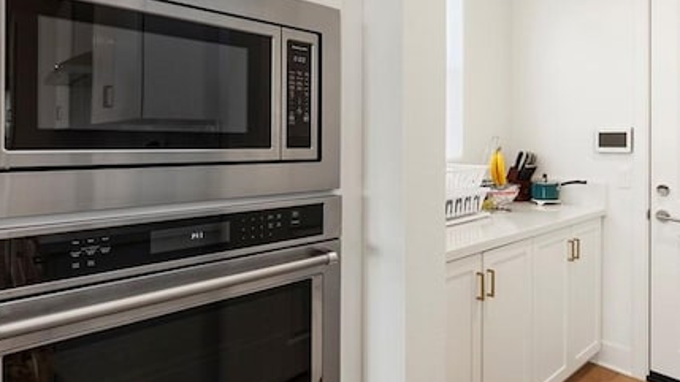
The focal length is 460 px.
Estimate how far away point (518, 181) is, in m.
2.85
